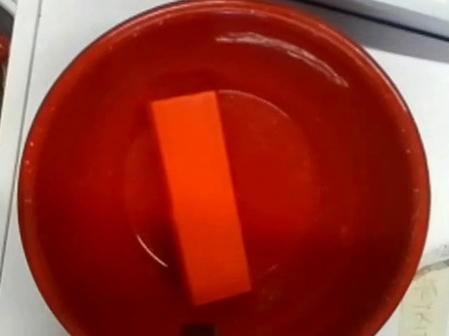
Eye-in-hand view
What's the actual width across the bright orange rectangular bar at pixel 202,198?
Approximately 29 millimeters.

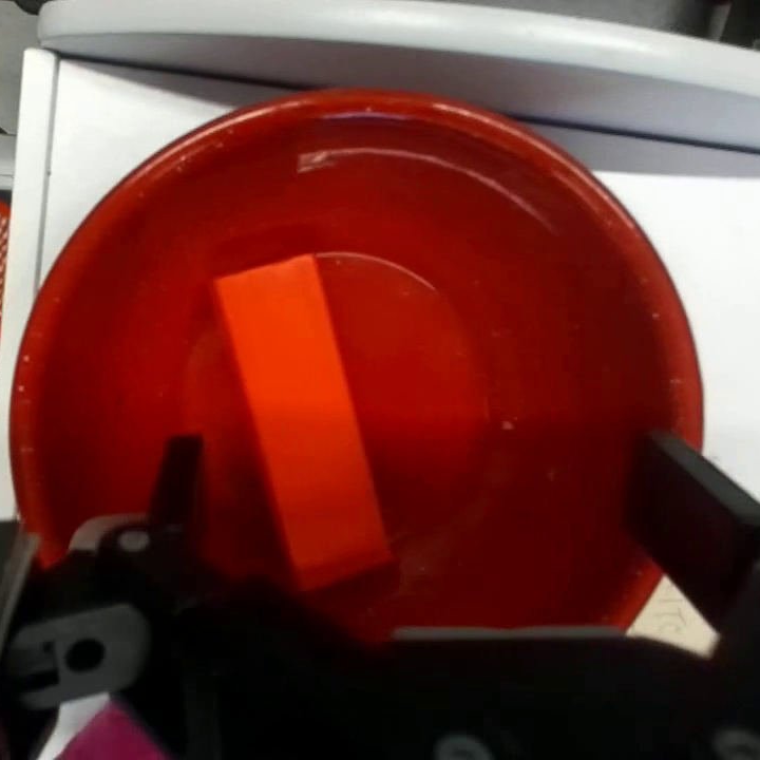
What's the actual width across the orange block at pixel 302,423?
Approximately 28 millimeters.

